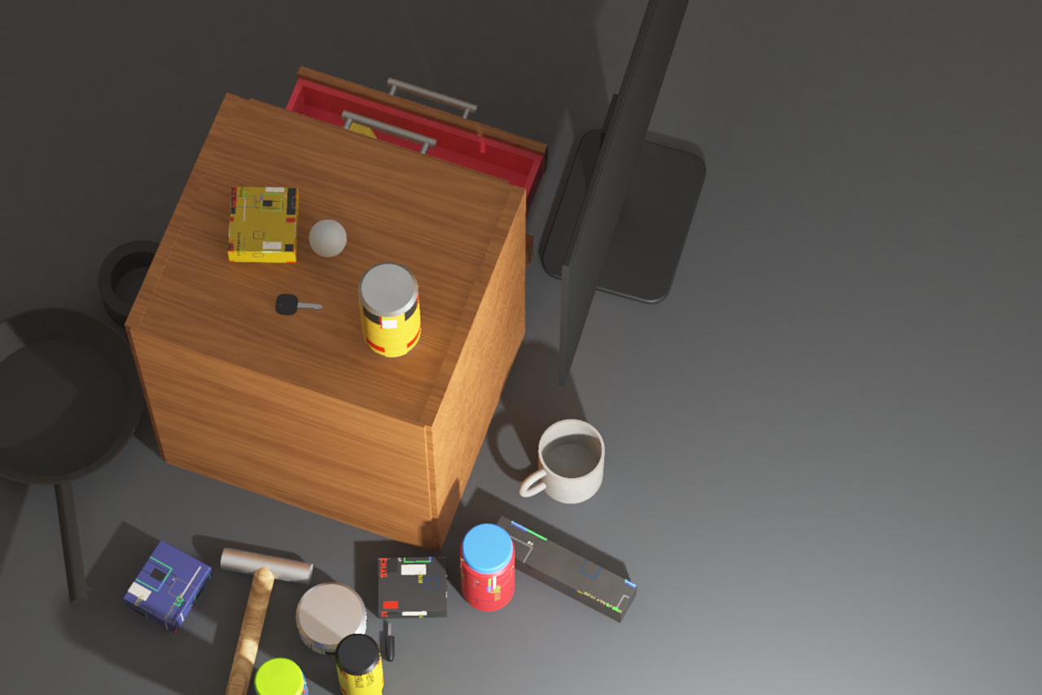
Is the point at (50, 465) less than 2 m out from the lens?
=> no
How far from the camera would you say the point at (389, 531) is? Measure in meters. Reply in plain English.
=> The camera's distance to the point at (389, 531) comes out to 4.04 m.
what is distance of the box near (569, 572) to the camera
Measure in meters. Reply in plain English.
=> The range from the camera to the box near (569, 572) is 4.00 m.
distance from camera to the can near (389, 309)? Measure in meters. Reply in plain English.
=> The range from the camera to the can near (389, 309) is 3.59 m.
I'd like the distance from the camera to the point at (582, 199). Measure in meters. Reply in plain English.
=> The distance from the camera to the point at (582, 199) is 4.23 m.
From the camera, how far is the point at (53, 436)? Measure in meters. Reply in plain English.
=> The camera is separated from the point at (53, 436) by 4.11 m.
Are the camera and the point at (567, 485) more than 2.2 m apart?
=> yes
Quick one: depth of the point at (137, 612)? Measure in meters. Reply in plain English.
=> Along the camera's viewing axis, the point at (137, 612) is 4.02 m out.
